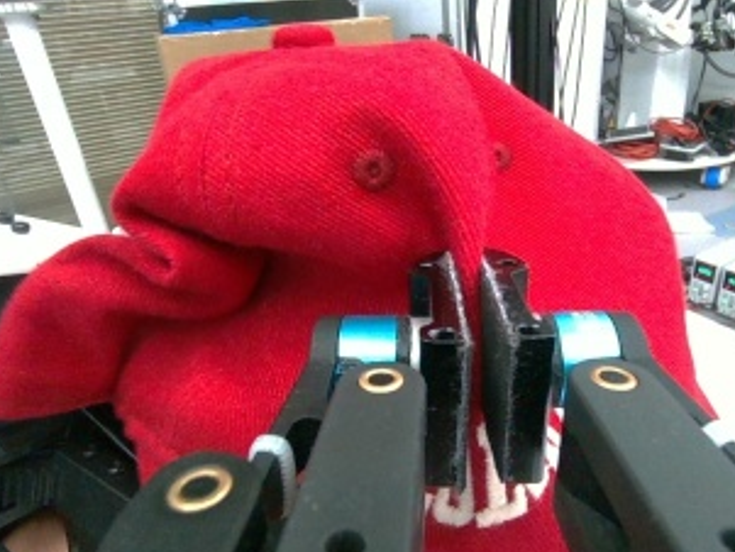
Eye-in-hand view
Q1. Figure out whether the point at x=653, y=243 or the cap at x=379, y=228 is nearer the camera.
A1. the cap at x=379, y=228

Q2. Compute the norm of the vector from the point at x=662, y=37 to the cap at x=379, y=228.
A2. 2.87 meters

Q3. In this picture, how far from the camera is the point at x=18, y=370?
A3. 0.15 meters

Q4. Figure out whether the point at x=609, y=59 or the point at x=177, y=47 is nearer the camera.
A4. the point at x=177, y=47

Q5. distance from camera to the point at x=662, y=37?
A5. 2.36 meters

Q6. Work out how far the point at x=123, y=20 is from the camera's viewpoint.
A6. 2.49 meters

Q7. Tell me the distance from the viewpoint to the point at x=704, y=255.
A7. 1.51 meters

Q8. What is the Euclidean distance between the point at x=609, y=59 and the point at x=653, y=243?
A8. 3.06 meters

